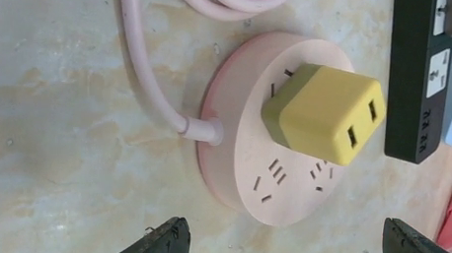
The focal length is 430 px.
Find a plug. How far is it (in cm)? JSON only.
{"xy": [323, 115], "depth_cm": 18.9}
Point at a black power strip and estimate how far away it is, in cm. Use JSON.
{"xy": [421, 43], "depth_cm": 31.9}
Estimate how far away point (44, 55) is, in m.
0.155
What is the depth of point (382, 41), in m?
0.325
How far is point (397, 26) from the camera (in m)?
0.325
